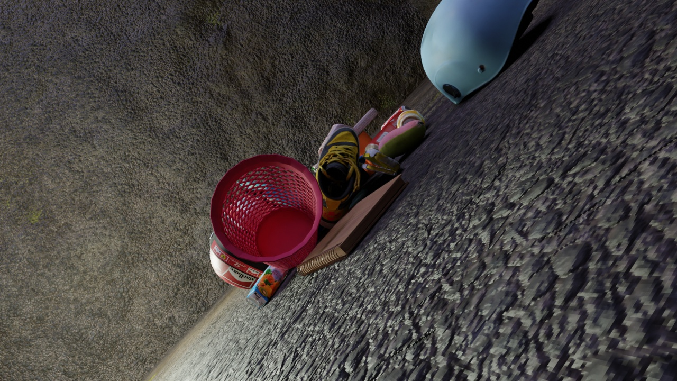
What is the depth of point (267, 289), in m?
1.013
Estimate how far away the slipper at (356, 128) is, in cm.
126.9
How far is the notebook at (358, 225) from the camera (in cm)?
79.6
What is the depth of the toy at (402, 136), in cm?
100.6
